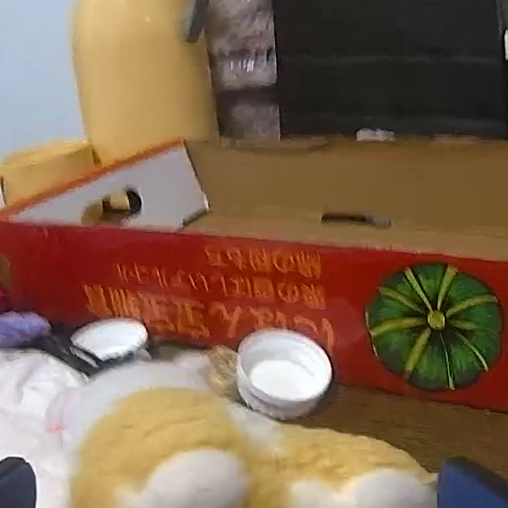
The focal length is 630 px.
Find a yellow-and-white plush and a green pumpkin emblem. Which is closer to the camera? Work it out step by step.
Yellow-and-white plush: at (205, 504), depth ≈ 14.0 cm
Green pumpkin emblem: at (435, 321), depth ≈ 24.7 cm
Compare the depths: 14.0 < 24.7
Closer to the camera: yellow-and-white plush
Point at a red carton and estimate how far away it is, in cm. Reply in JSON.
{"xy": [411, 256], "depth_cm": 24.0}
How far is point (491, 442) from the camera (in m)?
0.24
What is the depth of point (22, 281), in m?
0.39
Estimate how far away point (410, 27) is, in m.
0.55
